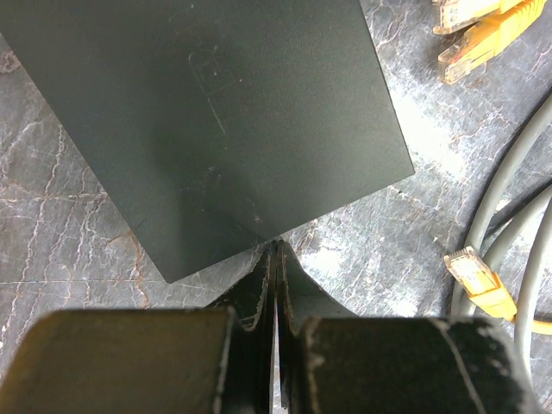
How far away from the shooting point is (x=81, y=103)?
0.10 m

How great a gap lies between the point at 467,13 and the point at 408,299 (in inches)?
4.87

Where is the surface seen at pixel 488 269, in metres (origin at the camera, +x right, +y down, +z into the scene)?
(0.089, 0.026, 0.143)

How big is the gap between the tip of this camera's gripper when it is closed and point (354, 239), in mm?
36

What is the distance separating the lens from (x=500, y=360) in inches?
1.20

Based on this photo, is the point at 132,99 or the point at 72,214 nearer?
the point at 132,99

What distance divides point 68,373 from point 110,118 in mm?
94

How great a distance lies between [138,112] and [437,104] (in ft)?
0.38

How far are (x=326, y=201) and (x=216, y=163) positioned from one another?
0.131 feet

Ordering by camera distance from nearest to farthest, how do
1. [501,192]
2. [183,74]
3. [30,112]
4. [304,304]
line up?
[304,304]
[183,74]
[30,112]
[501,192]

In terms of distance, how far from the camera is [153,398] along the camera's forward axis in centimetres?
2.8

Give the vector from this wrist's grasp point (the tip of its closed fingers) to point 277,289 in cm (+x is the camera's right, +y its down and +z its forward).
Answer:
(0.1, 0.5, -5.1)

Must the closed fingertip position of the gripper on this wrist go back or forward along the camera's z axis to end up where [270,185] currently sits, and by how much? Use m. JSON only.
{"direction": "back", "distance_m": 0.033}

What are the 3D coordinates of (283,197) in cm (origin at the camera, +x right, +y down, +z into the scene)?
(0.1, -0.4, 11.8)

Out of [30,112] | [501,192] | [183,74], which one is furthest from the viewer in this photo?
[501,192]

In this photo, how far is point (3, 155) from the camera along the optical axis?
13.0cm

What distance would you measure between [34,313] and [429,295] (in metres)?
0.19

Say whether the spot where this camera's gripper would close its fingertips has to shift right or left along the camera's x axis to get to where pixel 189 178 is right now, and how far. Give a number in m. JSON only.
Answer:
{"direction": "left", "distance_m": 0.029}

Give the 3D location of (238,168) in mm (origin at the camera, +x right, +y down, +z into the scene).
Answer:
(-14, -13, 114)

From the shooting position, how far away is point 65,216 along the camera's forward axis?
140 millimetres

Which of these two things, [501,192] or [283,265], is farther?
[501,192]

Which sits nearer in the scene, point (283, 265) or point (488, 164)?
point (283, 265)

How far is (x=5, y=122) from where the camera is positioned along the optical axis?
126 mm

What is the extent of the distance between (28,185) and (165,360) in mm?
140

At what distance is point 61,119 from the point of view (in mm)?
104

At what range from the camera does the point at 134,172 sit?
111 millimetres

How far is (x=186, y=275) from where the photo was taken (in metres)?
0.12
